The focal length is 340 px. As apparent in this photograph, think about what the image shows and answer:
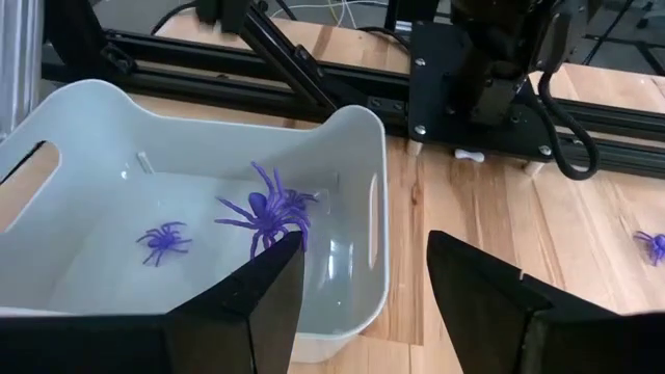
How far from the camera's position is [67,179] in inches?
7.91

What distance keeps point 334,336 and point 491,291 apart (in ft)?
0.233

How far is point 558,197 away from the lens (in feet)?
0.921

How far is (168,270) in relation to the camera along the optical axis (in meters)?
0.217

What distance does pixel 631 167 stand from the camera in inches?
11.81

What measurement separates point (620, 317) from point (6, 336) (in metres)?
0.071

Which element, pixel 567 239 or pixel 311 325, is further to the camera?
pixel 567 239

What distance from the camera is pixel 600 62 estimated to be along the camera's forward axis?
2.107 meters

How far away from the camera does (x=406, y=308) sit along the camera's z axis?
21.4cm

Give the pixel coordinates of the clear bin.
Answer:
(353,136)

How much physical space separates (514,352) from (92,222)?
25.5cm

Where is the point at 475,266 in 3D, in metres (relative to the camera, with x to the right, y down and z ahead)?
(0.032, 0.019, 0.078)

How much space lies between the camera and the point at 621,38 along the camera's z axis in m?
2.324

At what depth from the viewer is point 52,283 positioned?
202mm

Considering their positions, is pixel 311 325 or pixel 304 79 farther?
pixel 304 79

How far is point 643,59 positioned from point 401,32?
8.766 ft

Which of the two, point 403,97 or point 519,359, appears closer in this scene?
point 519,359

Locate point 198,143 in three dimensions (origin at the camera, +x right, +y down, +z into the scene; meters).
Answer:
(-0.099, -0.030, 0.237)
